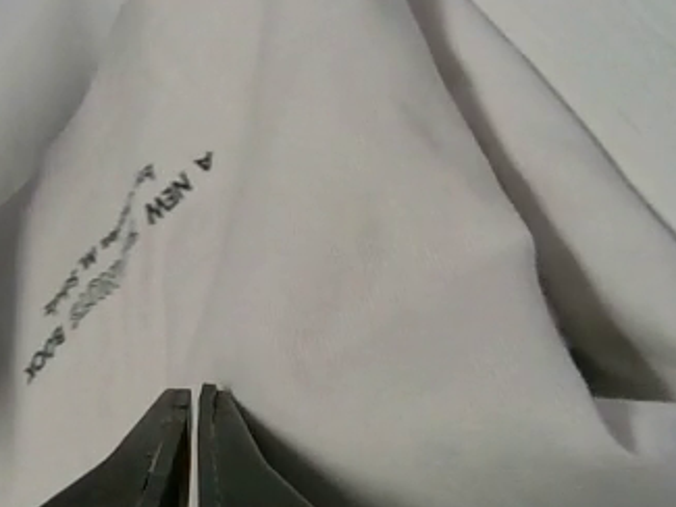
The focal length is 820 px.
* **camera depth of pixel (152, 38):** 0.24 meters
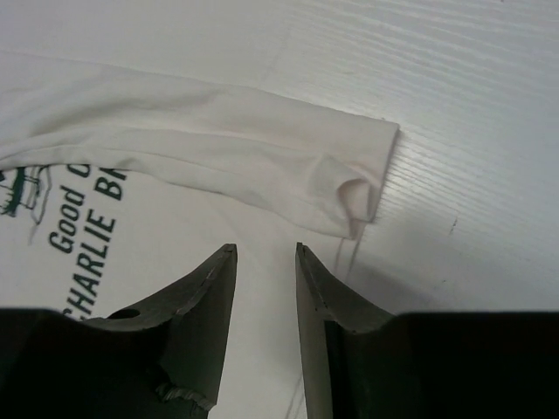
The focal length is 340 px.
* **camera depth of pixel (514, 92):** 0.18 meters
